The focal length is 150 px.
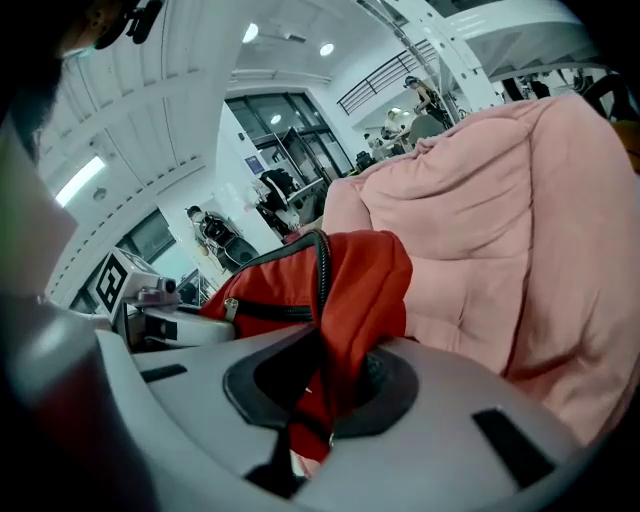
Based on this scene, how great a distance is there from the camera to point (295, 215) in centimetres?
309.4

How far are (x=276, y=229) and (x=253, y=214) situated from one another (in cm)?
56.7

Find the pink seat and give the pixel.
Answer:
(500, 231)

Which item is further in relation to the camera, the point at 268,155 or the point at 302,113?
the point at 302,113

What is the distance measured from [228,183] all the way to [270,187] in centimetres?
85.1

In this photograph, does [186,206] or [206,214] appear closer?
[206,214]

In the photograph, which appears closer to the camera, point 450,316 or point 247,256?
point 450,316

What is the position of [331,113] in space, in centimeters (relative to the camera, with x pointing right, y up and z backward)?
(23.5, 478.4, -409.9)

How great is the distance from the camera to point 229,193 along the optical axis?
2.52 metres

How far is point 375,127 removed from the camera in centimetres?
414.6

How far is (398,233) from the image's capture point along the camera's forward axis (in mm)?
313

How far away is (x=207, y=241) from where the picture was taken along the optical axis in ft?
5.13

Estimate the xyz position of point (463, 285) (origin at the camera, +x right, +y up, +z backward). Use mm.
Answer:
(257, -61, -218)

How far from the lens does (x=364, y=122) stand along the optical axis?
4168 millimetres

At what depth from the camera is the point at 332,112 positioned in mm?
4115

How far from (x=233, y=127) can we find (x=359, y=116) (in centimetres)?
404.6

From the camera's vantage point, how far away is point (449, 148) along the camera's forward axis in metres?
0.16

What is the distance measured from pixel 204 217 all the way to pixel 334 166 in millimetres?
4133

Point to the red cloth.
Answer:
[355, 291]
